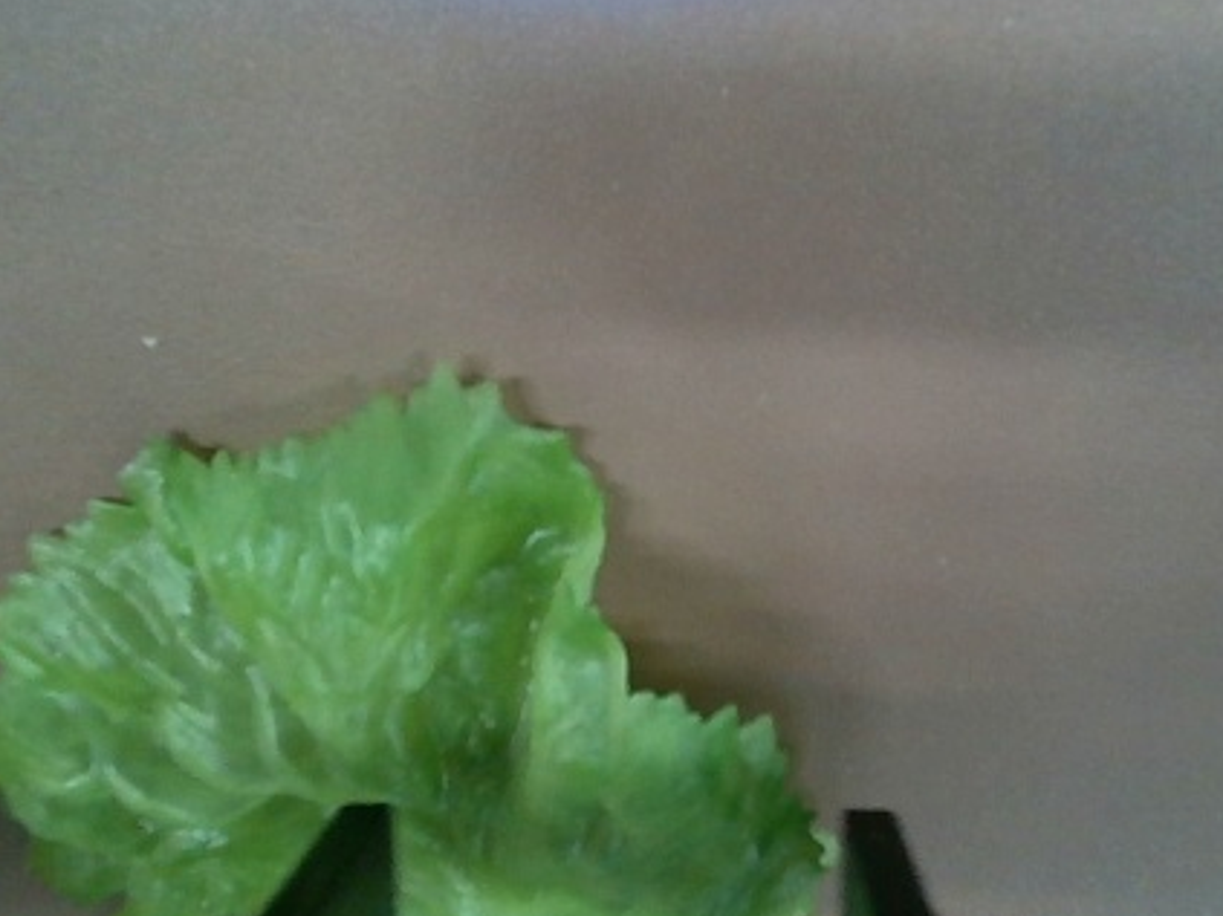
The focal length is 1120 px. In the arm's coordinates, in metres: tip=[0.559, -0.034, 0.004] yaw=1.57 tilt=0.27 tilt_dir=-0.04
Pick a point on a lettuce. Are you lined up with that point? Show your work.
Lettuce: pixel (276, 637)
Where the gripper would land: (625, 862)
Offset right in the picture ≈ -0.041 m
Offset up in the picture ≈ 0.044 m
Picture right, in the arm's axes = (cos(yaw), sin(yaw)) = (cos(1.57), sin(1.57)) = (0.001, 1.000)
Picture up, in the arm's axes = (-sin(yaw), cos(yaw)) = (-1.000, 0.001)
Move = offset right * picture right + offset up * picture up = -0.041 * (0.001, 1.000) + 0.044 * (-1.000, 0.001) = (-0.044, -0.041) m
New position = tip + move = (0.559, -0.034) + (-0.044, -0.041) = (0.515, -0.075) m
Length of the move = sqrt((-0.044)^2 + (-0.041)^2) = 0.060 m
Lined up (within 0.02 m)? 0.060 >= 0.02, so no
